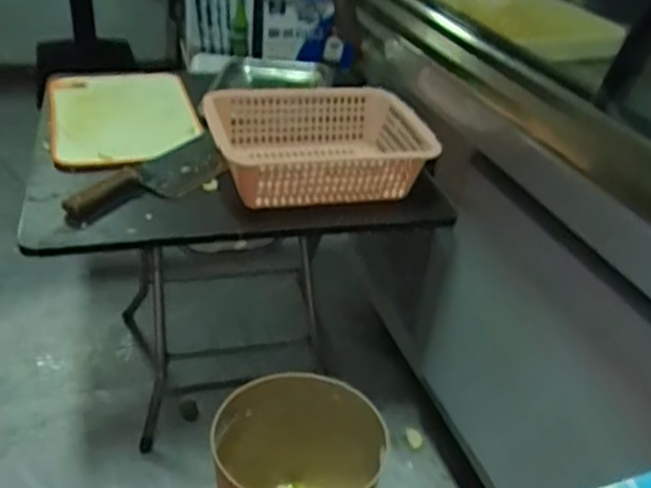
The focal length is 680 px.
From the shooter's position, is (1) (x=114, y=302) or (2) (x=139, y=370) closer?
(2) (x=139, y=370)

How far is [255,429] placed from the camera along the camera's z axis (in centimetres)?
101.1

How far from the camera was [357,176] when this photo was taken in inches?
36.28

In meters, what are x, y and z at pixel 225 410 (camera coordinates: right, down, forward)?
(-0.136, 0.227, 0.925)

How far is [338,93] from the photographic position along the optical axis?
102.8cm

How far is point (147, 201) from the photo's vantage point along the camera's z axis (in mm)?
926

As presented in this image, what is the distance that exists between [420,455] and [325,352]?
0.353 metres

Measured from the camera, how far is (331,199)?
946 millimetres

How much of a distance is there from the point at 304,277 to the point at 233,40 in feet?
3.120

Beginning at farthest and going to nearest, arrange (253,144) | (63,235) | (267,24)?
(267,24), (253,144), (63,235)

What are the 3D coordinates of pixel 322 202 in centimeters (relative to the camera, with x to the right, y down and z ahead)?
(-0.5, -5.7, 94.9)

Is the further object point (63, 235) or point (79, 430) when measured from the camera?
point (79, 430)

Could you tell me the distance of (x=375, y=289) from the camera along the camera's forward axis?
1435 mm

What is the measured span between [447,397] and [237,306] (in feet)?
1.586

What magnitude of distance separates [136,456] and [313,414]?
0.355m

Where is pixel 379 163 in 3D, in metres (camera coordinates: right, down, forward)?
(0.073, -0.108, 0.909)

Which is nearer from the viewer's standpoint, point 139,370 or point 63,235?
point 63,235

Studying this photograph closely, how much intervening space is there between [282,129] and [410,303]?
0.433 m

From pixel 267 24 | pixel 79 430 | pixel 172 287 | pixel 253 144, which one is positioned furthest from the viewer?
pixel 267 24

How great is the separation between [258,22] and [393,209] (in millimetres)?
1280

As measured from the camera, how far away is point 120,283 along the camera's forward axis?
1520 mm

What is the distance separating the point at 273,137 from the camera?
3.476ft

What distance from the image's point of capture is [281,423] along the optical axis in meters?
1.011
